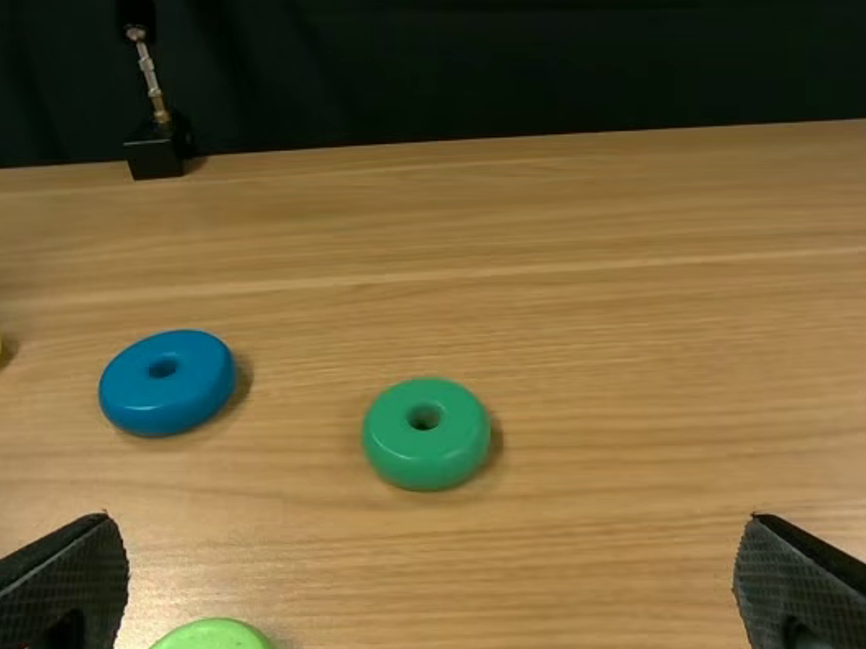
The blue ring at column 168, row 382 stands 20 mm high.
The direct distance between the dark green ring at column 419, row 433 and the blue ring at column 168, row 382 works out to 132 mm.
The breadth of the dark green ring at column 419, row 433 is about 55 mm.
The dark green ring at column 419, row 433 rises 21 mm from the tabletop.
